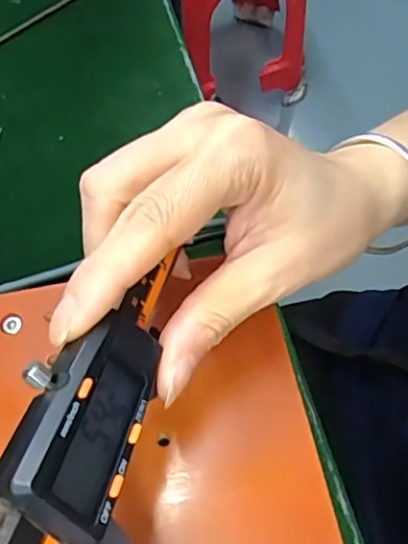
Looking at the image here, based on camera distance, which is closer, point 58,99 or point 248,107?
point 58,99

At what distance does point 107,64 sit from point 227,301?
346mm

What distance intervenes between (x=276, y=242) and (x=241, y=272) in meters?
0.015

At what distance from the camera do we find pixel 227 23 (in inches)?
62.00

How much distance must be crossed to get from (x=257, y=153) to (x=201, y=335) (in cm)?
5.9

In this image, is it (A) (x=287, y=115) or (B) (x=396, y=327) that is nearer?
(B) (x=396, y=327)

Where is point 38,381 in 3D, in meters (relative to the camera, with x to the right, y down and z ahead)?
(-0.042, 0.028, 0.139)

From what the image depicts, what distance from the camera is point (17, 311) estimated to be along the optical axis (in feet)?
0.775

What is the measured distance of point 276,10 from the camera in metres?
1.491

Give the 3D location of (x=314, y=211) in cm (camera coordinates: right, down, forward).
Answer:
(3.6, -2.0, 18.3)

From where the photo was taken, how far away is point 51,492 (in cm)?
12.3

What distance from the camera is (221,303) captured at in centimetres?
17.7

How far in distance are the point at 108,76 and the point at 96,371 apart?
364 millimetres

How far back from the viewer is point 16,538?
0.400ft

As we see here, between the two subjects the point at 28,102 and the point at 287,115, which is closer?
the point at 28,102

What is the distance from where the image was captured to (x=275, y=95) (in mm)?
1368

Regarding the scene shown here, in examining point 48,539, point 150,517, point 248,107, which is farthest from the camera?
point 248,107

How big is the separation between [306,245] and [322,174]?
0.082 ft

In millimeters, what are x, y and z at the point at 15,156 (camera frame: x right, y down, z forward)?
(-146, -89, 417)

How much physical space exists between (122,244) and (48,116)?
0.322 metres

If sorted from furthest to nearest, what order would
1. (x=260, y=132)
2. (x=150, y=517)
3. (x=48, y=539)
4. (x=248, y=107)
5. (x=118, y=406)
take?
(x=248, y=107) > (x=150, y=517) > (x=260, y=132) > (x=118, y=406) > (x=48, y=539)

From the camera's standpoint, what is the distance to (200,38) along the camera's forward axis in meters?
1.210

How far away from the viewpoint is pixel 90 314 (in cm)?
15.0
